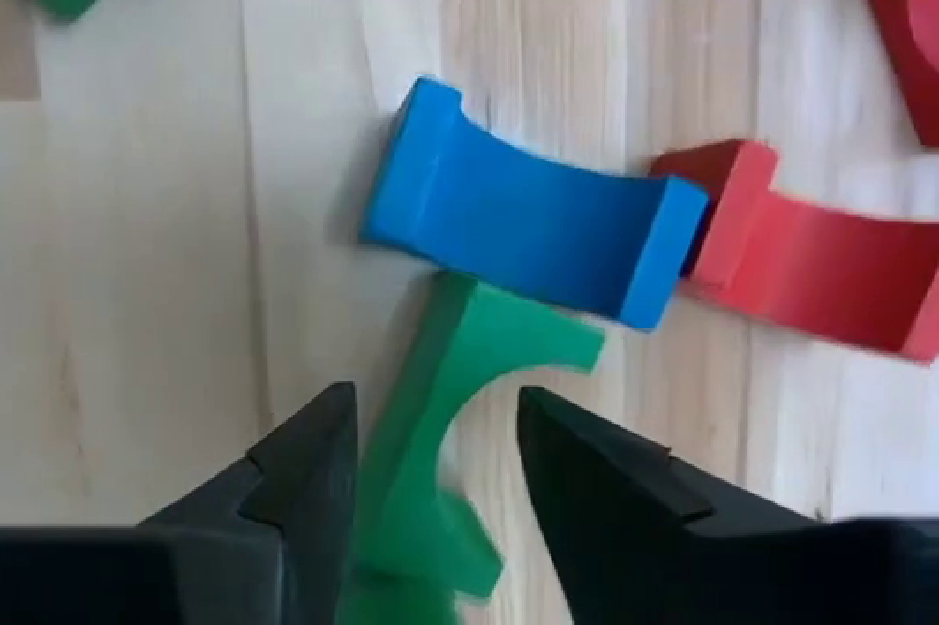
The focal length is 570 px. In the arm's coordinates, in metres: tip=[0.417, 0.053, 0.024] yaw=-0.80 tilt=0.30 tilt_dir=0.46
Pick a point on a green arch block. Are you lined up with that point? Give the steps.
Green arch block: pixel (491, 334)
Where the gripper would land: (449, 406)
Gap right in the picture ≈ 0.007 m
Gap up in the picture ≈ 0.014 m
Picture right, in the arm's axes = (cos(yaw), sin(yaw)) = (cos(-0.80), sin(-0.80)) = (0.697, -0.717)
Picture up, in the arm's axes = (-sin(yaw), cos(yaw)) = (0.717, 0.697)
Move = gap right * picture right + gap up * picture up = 0.007 * (0.697, -0.717) + 0.014 * (0.717, 0.697) = (0.015, 0.005) m
Target = tip + move = (0.417, 0.053) + (0.015, 0.005) = (0.432, 0.058) m
Length of the move = sqrt(0.015^2 + 0.005^2) = 0.016 m
Lined up (within 0.02 m)? 0.016 < 0.02, so yes
